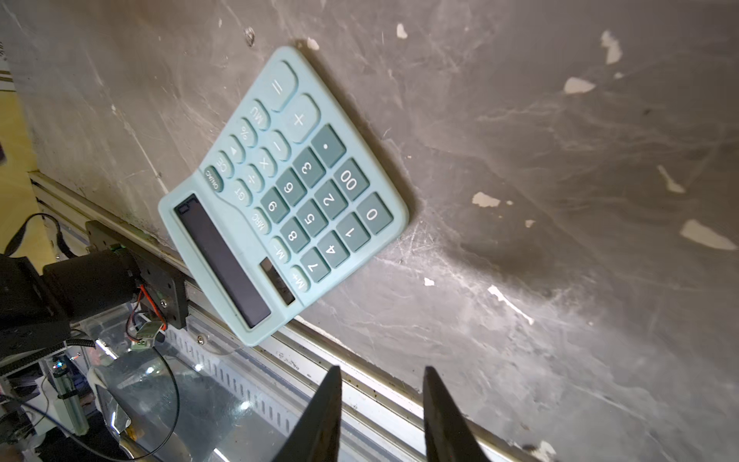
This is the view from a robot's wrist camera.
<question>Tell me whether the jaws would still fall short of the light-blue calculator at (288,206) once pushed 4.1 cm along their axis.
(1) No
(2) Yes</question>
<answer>(2) Yes</answer>
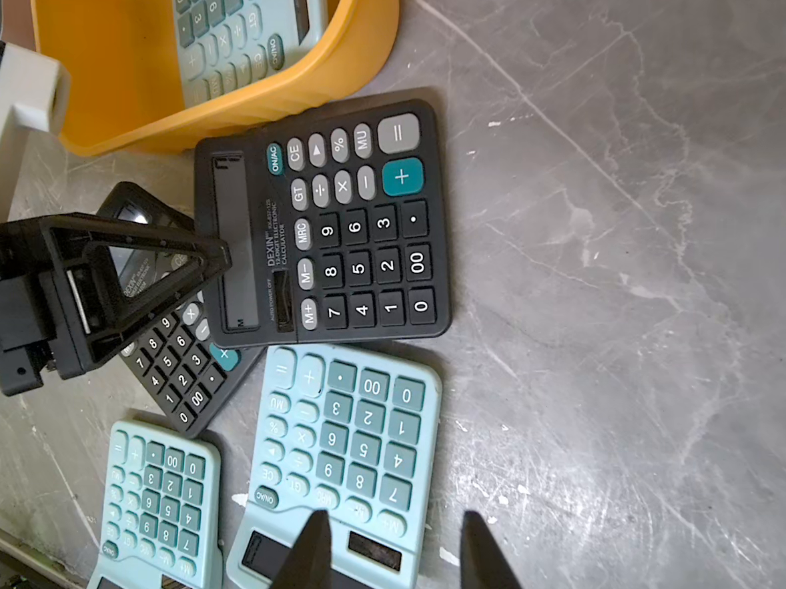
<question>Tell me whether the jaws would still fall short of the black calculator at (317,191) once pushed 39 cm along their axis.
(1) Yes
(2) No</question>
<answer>(2) No</answer>
